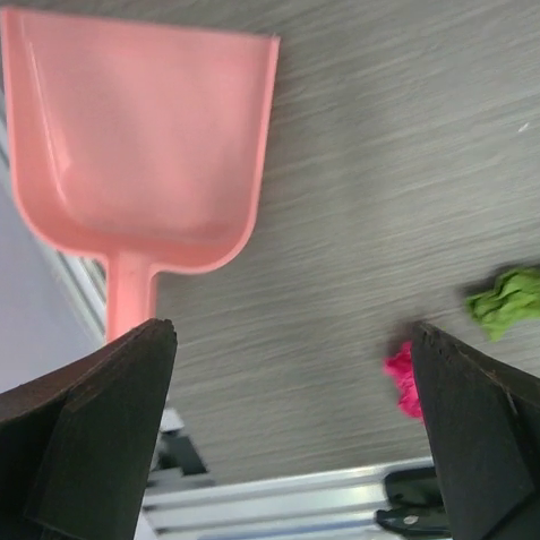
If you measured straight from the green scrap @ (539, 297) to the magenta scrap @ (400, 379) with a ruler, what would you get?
Straight line: 0.095 meters.
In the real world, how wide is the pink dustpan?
Just about 0.139 meters.
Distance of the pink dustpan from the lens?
Roughly 0.255 meters.
